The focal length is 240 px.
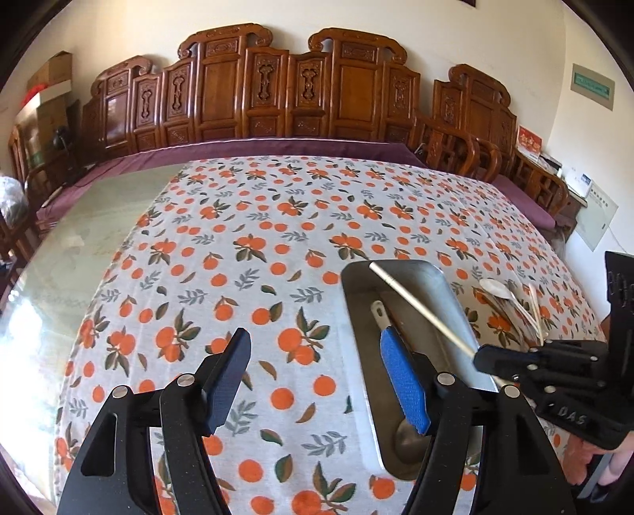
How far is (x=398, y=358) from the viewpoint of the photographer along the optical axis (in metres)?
0.09

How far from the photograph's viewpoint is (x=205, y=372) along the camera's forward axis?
0.267 feet

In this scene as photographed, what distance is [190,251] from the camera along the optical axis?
1.035ft

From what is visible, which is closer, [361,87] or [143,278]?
[143,278]

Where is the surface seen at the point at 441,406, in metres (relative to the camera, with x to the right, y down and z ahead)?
(0.040, 0.044, 0.062)

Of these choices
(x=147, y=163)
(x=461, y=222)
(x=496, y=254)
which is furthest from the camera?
(x=147, y=163)

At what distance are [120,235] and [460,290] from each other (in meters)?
0.56

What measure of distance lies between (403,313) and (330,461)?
0.18m

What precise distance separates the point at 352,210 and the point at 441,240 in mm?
165

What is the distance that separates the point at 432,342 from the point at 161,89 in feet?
5.14

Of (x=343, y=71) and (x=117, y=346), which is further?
(x=343, y=71)

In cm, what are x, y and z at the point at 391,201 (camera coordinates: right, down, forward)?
(14.8, -13.5, 45.3)

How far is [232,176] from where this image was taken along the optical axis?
1.603 feet

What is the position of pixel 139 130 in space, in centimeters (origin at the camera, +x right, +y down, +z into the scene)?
(-101.7, -79.5, 94.6)

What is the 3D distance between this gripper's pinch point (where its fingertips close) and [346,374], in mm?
110

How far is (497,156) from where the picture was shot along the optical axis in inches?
25.95

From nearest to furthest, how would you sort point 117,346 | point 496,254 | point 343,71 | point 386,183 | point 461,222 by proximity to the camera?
point 117,346 < point 496,254 < point 461,222 < point 386,183 < point 343,71

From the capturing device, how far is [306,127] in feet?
3.53

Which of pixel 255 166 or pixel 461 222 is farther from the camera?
pixel 255 166

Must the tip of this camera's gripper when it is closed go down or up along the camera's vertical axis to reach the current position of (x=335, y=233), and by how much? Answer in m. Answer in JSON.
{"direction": "up", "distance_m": 0.088}

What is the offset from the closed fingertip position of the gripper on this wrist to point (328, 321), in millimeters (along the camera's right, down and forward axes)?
(13, 20, 127)

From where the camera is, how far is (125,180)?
19.59 inches

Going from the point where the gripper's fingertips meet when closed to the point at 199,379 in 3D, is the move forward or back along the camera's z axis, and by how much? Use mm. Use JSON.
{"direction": "back", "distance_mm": 54}

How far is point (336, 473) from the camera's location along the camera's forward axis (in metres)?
0.15

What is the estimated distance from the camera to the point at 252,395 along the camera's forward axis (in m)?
0.19

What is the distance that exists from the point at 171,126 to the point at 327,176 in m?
1.09

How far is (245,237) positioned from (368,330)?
216mm
